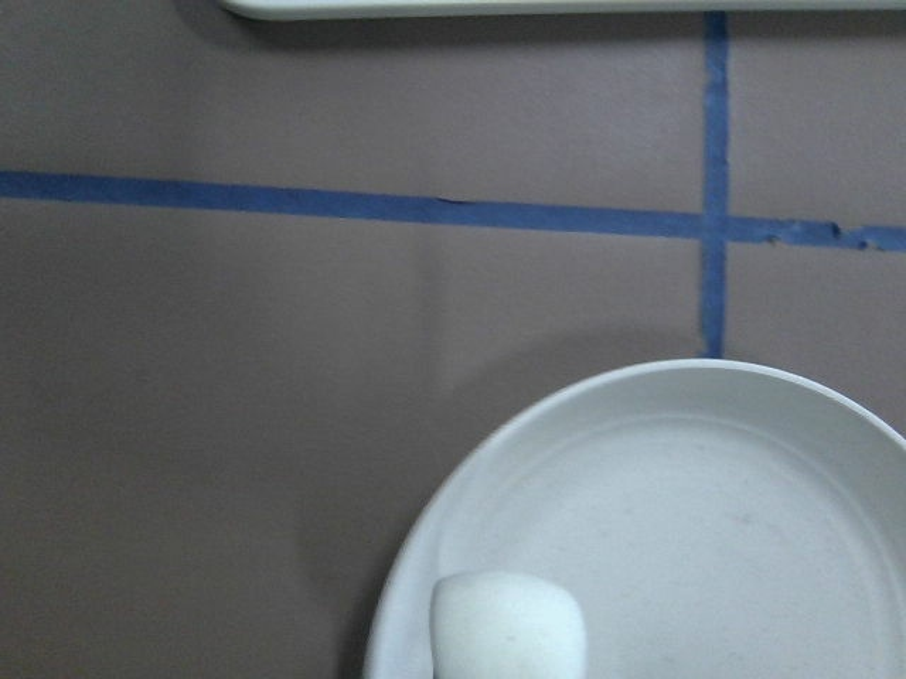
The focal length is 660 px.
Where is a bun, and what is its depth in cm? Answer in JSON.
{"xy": [507, 630], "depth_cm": 14.2}
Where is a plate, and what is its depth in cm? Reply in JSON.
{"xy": [707, 525], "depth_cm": 23.1}
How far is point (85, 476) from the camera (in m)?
0.222
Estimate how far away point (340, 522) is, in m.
0.226
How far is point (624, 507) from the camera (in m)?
0.230
